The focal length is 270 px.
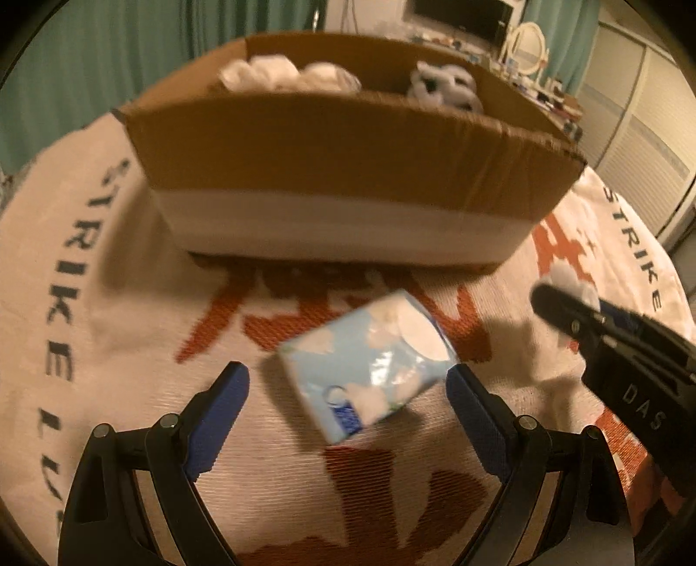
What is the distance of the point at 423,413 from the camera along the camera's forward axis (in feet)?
0.407

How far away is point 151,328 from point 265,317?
0.240 ft

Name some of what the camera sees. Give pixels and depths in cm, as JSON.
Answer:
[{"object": "tissue pack", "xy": [370, 370], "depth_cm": 11.4}]

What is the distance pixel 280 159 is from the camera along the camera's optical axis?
8.5 centimetres

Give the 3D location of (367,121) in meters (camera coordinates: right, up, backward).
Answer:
(0.007, 0.055, -0.073)

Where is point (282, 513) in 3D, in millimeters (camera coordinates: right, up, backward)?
(-30, -104, -93)

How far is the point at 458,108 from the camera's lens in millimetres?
166

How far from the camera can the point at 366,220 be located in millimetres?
115

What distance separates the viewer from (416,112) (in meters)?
0.070

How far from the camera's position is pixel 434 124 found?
2.89 inches

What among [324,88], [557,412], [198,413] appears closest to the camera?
[198,413]

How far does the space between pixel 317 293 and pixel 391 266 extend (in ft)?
0.168

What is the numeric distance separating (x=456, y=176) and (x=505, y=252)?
7.9 cm

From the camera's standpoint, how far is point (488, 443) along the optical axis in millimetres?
70

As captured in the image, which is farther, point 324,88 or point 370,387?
point 324,88

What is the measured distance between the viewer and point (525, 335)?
0.499 ft

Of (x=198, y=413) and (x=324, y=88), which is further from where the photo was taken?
(x=324, y=88)

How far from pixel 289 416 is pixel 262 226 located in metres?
0.091
